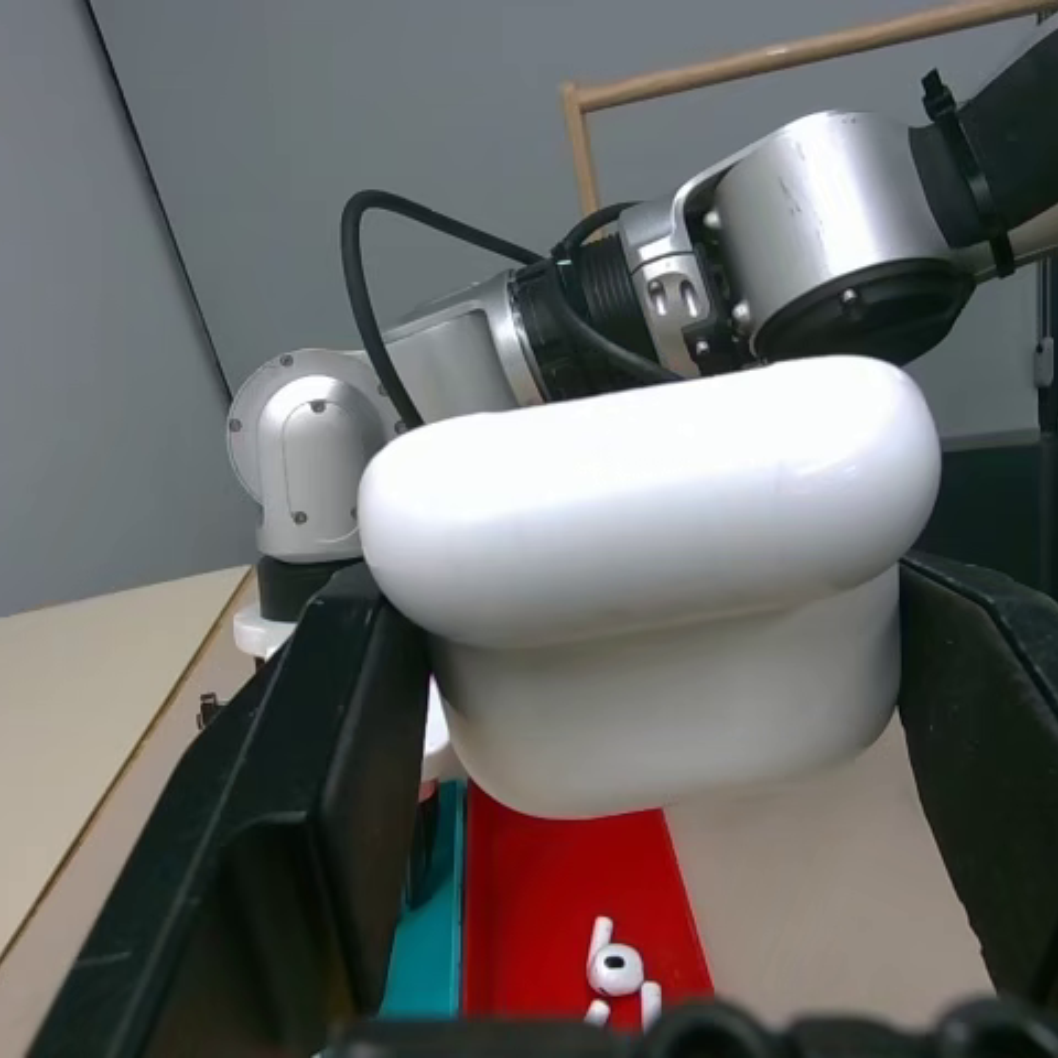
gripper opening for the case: 4.4cm
